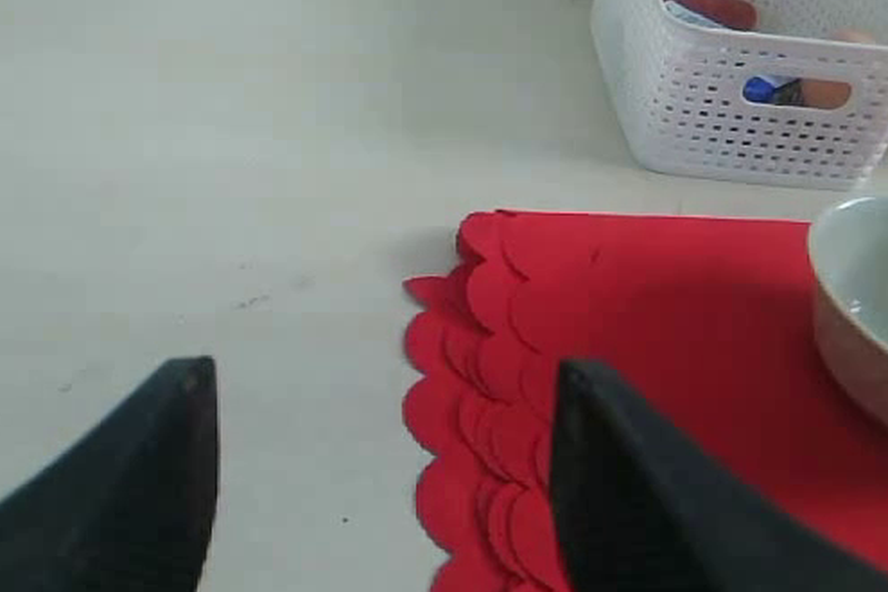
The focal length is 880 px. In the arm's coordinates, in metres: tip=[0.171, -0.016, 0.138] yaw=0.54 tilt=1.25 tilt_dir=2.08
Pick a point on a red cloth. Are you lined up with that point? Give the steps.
Red cloth: at (693, 305)
Going straight down, the gripper lands: below the image
Error right in the image ≈ 0.149 m
Error up in the image ≈ 0.196 m
Image right, in the arm's axes = (cos(yaw), sin(yaw)) = (cos(0.54), sin(0.54)) = (0.858, 0.514)
Image up, in the arm's axes = (-sin(yaw), cos(yaw)) = (-0.514, 0.858)
Move = error right × image right + error up × image up = 0.149 × (0.858, 0.514) + 0.196 × (-0.514, 0.858) = (0.027, 0.245) m
New position = tip + move = (0.171, -0.016) + (0.027, 0.245) = (0.198, 0.229) m
Length of the move = √(0.027² + 0.245²) = 0.246 m
Lined up (within 0.02 m)? 0.246 ≥ 0.02, so no
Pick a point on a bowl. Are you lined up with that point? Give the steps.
Bowl: at (883, 252)
Going straight down, the gripper lands: below the image
Error right in the image ≈ 0.225 m
Error up in the image ≈ 0.206 m
Image right, in the arm's axes = (cos(yaw), sin(yaw)) = (cos(0.54), sin(0.54)) = (0.858, 0.514)
Image up, in the arm's axes = (-sin(yaw), cos(yaw)) = (-0.514, 0.858)
Move = error right × image right + error up × image up = 0.225 × (0.858, 0.514) + 0.206 × (-0.514, 0.858) = (0.087, 0.292) m
New position = tip + move = (0.171, -0.016) + (0.087, 0.292) = (0.258, 0.276) m
Length of the move = √(0.087² + 0.292²) = 0.305 m
Lined up (within 0.02 m)? 0.305 ≥ 0.02, so no
